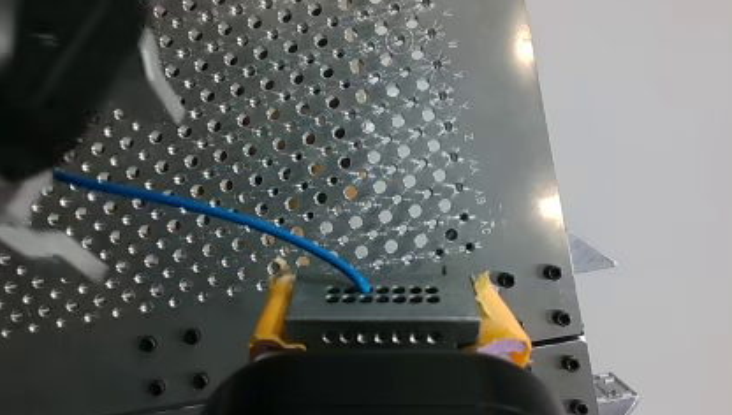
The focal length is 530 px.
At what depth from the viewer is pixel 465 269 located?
34.5 centimetres

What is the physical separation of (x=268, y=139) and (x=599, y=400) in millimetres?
281

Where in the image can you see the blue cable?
(215, 211)

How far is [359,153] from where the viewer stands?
1.140 ft

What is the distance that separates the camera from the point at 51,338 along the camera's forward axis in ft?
1.188

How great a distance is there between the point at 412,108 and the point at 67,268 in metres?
0.255

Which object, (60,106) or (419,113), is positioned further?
(419,113)

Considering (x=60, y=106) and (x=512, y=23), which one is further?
(x=512, y=23)

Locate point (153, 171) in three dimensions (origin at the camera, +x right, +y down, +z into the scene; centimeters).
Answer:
(-14.1, -2.4, 35.6)

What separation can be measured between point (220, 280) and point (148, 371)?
3.14 inches

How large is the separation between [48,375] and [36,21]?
0.341 meters

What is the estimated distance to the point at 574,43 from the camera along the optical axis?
1.144 feet

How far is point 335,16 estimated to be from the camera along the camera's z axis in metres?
0.347

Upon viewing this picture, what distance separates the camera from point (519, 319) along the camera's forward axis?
342mm

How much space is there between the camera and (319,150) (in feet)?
1.145

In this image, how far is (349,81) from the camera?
0.347 m

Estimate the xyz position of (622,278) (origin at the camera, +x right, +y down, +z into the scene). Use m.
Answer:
(0.173, 0.048, 0.356)
